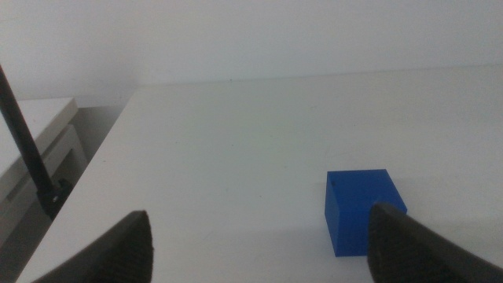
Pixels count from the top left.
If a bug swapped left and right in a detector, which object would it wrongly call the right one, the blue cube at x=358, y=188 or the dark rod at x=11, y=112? the dark rod
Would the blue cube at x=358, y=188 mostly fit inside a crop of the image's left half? no
